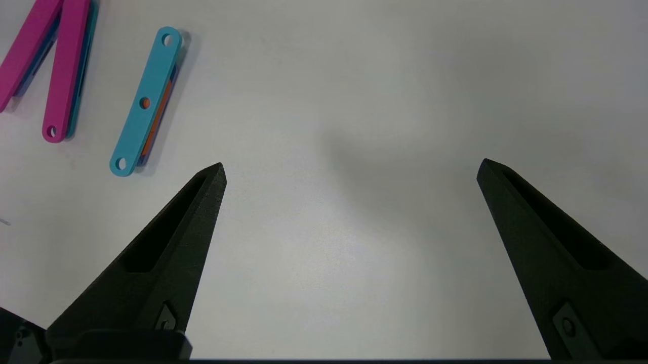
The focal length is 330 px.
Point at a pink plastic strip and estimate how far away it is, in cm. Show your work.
Location: (54, 122)
Endpoints: (52, 68), (77, 72)
Span in the image = √((77 − 52)² + (72 − 68)²) = 25 px
Real span ≈ 2.1 cm
Depth = focal length × real span ÷ span in the image = 330 × 2.1 ÷ 25 = 27.7 cm
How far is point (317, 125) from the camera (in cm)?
23.5
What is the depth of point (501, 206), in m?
0.106
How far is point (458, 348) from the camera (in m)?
0.218
